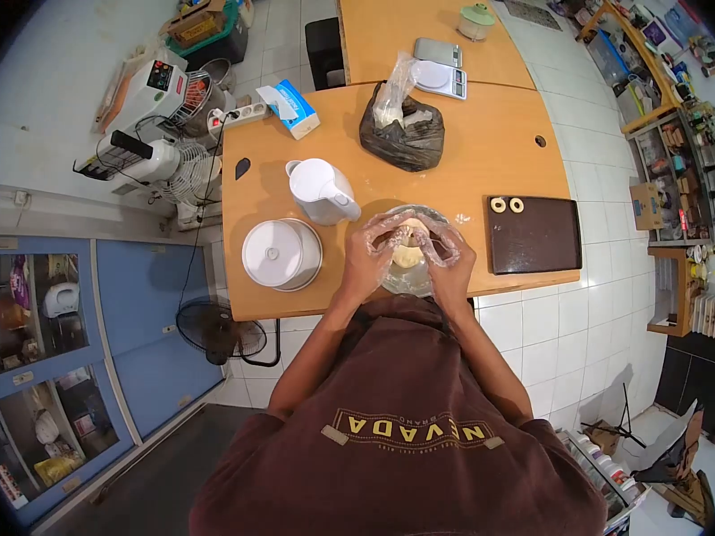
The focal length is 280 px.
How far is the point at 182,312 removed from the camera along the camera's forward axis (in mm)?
1181

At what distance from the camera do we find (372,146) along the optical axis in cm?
74.7

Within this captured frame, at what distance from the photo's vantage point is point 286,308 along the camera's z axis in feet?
2.66

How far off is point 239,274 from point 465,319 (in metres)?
0.66

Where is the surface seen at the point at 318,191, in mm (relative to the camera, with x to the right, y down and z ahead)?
(-84, -166, 578)

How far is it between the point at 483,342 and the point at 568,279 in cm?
62.7

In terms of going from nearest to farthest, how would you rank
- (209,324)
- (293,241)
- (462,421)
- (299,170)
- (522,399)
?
(462,421), (522,399), (299,170), (293,241), (209,324)

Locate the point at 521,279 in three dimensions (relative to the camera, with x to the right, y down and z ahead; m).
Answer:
(0.499, 0.033, 0.734)

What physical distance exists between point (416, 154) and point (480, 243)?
1.046 ft

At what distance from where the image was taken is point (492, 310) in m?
1.46

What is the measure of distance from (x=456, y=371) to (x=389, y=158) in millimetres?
621

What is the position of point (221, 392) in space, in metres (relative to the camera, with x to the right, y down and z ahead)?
(-0.885, 0.790, 1.487)

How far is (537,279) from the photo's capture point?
0.73 meters

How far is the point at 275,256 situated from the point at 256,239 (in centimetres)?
6.9

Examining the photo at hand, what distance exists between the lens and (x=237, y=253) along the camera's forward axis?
799mm

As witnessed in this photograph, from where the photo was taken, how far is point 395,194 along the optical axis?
0.79 metres

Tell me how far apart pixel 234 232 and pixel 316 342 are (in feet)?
1.87

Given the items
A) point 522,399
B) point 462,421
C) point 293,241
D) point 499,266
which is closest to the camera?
point 462,421

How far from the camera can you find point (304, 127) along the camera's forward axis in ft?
2.48

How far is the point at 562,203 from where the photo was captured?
0.72m

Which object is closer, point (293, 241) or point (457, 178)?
point (293, 241)

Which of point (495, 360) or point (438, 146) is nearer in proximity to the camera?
point (495, 360)

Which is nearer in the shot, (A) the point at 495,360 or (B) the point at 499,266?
(A) the point at 495,360
